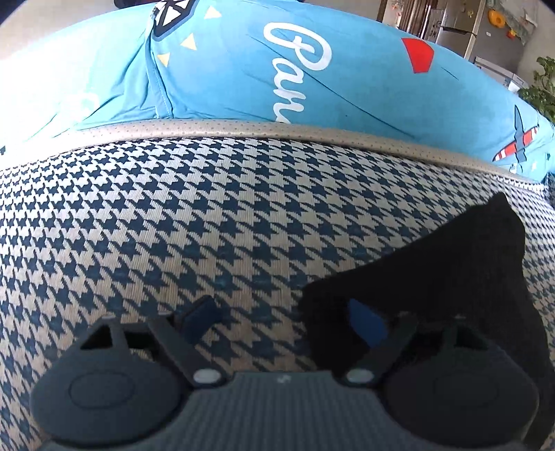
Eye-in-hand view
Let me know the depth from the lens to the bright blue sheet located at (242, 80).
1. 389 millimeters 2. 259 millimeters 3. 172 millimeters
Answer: 2.
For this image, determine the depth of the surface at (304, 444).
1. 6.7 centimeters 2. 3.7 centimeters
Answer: 2.
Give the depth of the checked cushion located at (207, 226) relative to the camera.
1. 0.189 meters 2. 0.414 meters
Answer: 1.
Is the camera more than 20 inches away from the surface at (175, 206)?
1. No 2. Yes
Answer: 1.
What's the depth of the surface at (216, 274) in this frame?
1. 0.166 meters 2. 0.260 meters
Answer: 1.
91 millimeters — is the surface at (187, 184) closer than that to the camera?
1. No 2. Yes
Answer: 1.
